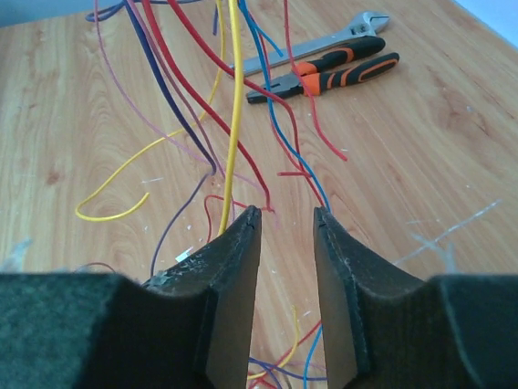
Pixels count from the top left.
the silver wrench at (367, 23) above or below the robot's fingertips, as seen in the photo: above
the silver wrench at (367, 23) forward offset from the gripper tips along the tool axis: 39.3cm
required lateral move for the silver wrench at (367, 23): right
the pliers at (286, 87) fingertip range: 29.1cm
